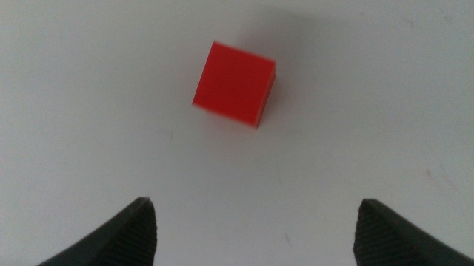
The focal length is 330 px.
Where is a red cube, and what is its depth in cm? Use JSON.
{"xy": [238, 77], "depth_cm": 25.4}
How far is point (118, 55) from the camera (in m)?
0.32
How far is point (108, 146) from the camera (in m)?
0.31
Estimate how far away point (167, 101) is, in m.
0.31
